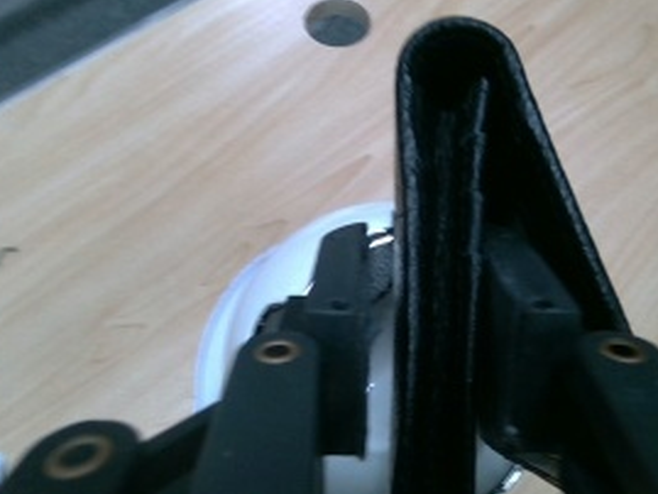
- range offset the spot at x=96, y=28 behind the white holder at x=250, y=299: 101 cm
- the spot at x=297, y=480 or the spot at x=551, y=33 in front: The spot at x=297, y=480
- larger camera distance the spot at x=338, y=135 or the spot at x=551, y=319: The spot at x=338, y=135
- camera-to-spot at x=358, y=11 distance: 40 cm
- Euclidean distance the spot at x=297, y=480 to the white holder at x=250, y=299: 15 cm
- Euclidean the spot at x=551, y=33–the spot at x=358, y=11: 15 cm
